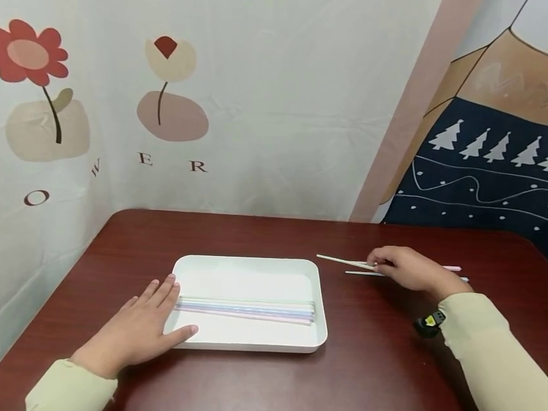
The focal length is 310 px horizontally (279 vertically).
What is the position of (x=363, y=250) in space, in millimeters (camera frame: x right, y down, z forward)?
(198, 110, 679)

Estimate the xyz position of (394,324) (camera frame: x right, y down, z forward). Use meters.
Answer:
(0.211, 0.231, 0.540)

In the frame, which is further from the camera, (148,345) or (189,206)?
(189,206)

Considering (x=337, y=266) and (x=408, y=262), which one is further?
(x=337, y=266)

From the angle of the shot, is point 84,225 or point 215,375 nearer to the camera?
point 215,375

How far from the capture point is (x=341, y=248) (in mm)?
685

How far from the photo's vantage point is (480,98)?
560mm

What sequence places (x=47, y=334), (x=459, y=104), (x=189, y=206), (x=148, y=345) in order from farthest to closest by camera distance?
1. (x=189, y=206)
2. (x=459, y=104)
3. (x=47, y=334)
4. (x=148, y=345)

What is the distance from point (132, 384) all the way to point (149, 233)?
34.7 cm

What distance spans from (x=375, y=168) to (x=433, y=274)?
0.891ft

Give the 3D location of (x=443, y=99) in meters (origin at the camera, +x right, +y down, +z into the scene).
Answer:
(0.305, -0.212, 0.566)

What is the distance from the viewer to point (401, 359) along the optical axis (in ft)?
1.586

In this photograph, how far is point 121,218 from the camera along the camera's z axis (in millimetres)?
715

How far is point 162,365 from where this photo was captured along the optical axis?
452 mm

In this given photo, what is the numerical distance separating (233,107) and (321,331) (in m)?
0.470

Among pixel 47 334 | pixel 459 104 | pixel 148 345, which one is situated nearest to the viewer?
pixel 148 345

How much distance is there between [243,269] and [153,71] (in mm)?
433

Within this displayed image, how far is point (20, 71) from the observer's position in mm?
442

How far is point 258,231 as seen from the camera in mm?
726

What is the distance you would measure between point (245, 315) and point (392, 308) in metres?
0.274

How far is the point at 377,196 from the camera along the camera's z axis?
0.698 metres

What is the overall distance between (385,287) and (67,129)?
665mm

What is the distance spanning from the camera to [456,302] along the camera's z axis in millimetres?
438
